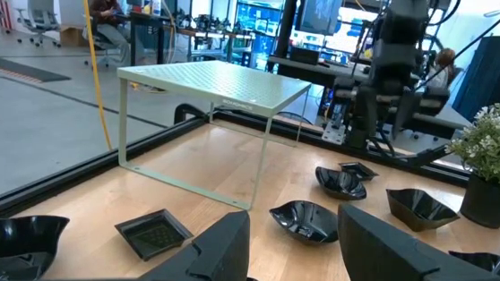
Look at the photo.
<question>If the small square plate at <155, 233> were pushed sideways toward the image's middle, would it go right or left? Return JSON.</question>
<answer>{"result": "right"}</answer>
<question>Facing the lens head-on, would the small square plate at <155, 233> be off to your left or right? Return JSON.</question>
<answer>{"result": "right"}</answer>
